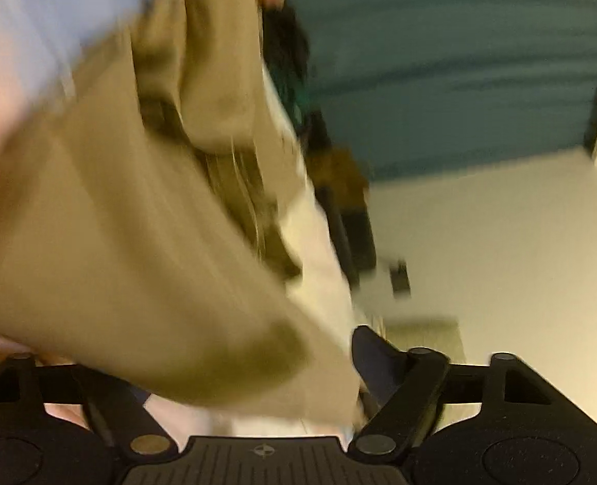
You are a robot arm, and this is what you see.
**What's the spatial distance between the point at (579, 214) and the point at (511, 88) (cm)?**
90

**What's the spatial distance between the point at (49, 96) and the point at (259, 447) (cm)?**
15

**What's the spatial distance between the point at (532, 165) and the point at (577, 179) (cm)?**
35

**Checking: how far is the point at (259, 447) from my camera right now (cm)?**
6

